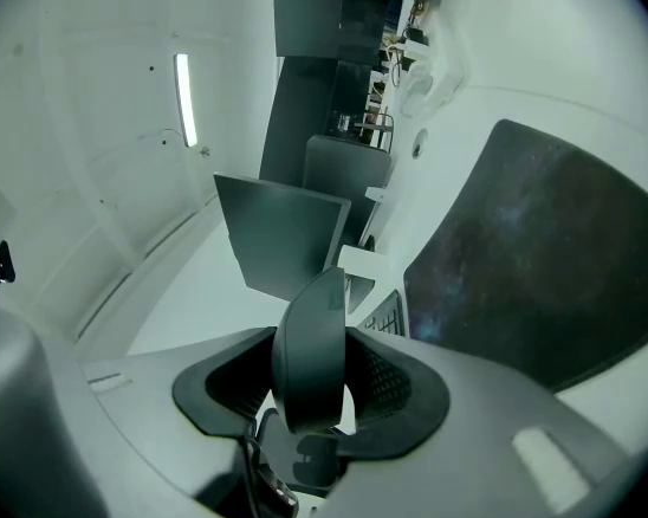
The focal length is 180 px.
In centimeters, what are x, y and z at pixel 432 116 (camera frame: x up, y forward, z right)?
(25.1, 24.2, 20.3)

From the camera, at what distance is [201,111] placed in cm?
182.9

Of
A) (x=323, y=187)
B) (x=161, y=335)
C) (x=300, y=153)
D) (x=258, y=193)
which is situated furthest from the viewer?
(x=161, y=335)

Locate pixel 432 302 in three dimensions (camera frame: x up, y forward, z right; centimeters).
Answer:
(-4.8, 17.8, 11.6)

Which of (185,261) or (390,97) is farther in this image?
(185,261)

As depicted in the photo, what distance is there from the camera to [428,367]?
0.181ft

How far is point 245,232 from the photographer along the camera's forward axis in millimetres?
438

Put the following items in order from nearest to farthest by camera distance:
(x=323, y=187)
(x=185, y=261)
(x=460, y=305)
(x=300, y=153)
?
(x=460, y=305) → (x=323, y=187) → (x=300, y=153) → (x=185, y=261)

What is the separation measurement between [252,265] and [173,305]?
163.0 cm

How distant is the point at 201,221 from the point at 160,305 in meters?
1.336

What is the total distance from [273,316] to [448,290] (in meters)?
1.655

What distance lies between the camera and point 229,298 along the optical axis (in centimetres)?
163.1

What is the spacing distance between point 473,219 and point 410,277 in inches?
4.32

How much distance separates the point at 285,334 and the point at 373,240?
416mm

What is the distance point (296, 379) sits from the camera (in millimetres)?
69

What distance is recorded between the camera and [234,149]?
2.647 metres

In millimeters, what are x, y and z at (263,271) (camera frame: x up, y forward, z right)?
(-44, 576, -203)

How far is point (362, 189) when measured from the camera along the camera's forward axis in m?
0.487

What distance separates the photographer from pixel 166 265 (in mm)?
1689

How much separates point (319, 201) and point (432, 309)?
0.832ft

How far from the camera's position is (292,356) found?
0.236ft

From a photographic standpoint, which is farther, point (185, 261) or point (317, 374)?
point (185, 261)

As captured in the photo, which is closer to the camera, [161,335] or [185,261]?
[161,335]
